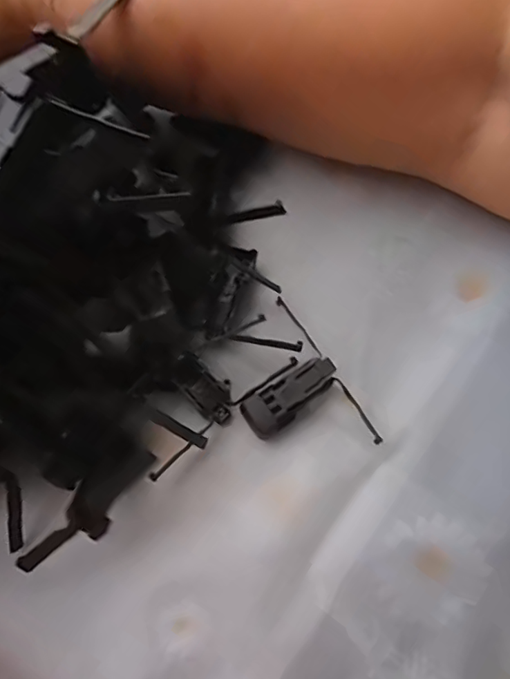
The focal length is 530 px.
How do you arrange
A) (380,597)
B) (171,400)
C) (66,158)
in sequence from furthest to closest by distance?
(171,400)
(380,597)
(66,158)

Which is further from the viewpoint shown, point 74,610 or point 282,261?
point 282,261

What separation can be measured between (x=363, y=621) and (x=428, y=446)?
86 mm

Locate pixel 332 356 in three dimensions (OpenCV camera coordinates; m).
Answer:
(0.040, 0.010, 0.267)

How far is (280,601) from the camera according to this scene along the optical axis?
9.19 inches

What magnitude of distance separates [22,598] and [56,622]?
0.058 ft

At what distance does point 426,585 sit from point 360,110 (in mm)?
211

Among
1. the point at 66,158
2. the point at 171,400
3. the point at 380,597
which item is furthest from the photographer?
the point at 171,400

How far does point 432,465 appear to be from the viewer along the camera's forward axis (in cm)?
24.6

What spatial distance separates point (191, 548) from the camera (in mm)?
244

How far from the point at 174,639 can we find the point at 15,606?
0.225 ft

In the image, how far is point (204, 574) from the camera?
0.787ft

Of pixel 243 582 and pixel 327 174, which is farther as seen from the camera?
pixel 327 174

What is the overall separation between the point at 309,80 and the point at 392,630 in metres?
0.24

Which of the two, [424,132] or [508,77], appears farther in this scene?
[424,132]

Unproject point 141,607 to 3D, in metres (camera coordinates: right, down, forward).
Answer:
(-0.050, 0.119, 0.234)

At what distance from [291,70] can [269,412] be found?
14.8cm

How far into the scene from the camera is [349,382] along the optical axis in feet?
0.86

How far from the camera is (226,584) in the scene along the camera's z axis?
9.33 inches

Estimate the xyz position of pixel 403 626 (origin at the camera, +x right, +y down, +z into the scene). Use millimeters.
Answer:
(66, 127, 221)

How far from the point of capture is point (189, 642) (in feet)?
0.75

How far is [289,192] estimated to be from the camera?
0.28m

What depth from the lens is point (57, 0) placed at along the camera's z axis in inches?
9.50
